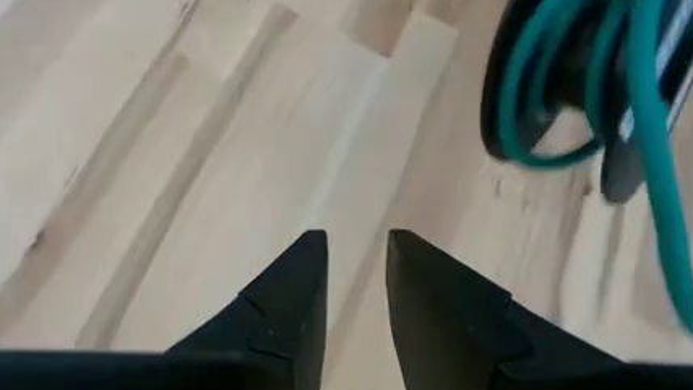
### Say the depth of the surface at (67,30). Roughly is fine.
293 millimeters

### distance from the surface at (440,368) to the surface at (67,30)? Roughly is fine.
306 millimeters

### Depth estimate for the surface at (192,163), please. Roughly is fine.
300 millimeters

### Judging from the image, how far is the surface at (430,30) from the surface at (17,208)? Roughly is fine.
293 millimeters

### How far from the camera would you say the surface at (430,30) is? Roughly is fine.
383 millimeters

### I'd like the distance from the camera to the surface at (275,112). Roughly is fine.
325 millimeters

